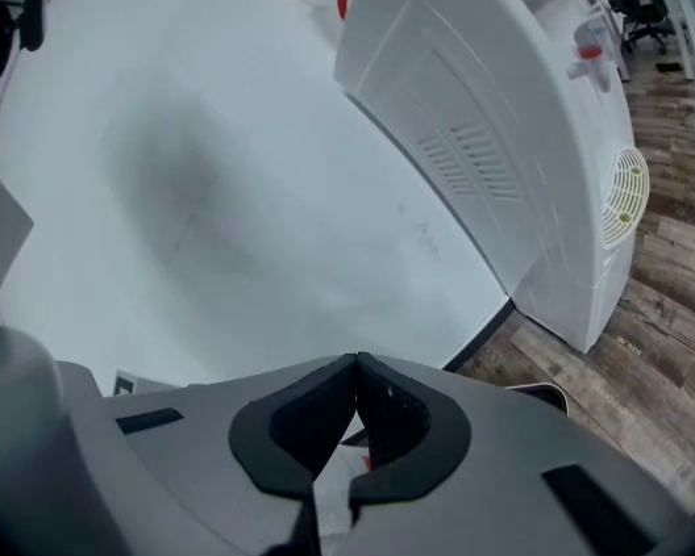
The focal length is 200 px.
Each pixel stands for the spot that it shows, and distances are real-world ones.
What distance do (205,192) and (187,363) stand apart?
435 mm

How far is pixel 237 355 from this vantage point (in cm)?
44.3

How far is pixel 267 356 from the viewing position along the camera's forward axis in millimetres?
459

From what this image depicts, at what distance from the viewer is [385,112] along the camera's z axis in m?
0.23

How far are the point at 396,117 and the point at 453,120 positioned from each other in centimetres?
10.0

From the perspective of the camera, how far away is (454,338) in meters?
0.57

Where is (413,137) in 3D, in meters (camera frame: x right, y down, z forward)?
(0.099, -0.209, 0.247)

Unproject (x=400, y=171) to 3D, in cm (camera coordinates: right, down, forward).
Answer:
(9.9, -19.8, 33.3)

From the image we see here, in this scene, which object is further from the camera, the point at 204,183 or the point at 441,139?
the point at 204,183

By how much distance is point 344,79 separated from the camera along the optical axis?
0.21 meters

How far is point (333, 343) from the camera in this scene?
1.568 feet

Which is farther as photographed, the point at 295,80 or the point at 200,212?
the point at 200,212

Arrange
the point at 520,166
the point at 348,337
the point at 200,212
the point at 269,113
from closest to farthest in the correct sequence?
the point at 520,166 → the point at 269,113 → the point at 200,212 → the point at 348,337

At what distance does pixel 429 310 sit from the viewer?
0.49 metres

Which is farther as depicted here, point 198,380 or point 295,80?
point 198,380

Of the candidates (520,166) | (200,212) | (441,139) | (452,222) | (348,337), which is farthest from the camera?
(348,337)

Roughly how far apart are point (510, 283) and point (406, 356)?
36.2cm

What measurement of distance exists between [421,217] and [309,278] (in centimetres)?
25.8

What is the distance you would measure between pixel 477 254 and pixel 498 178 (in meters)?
0.30

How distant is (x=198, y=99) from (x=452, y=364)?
93.8cm

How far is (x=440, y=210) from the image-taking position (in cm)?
38.1

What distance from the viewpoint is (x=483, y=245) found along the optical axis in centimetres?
40.8

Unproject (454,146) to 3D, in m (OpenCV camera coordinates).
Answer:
(0.135, -0.164, 0.201)
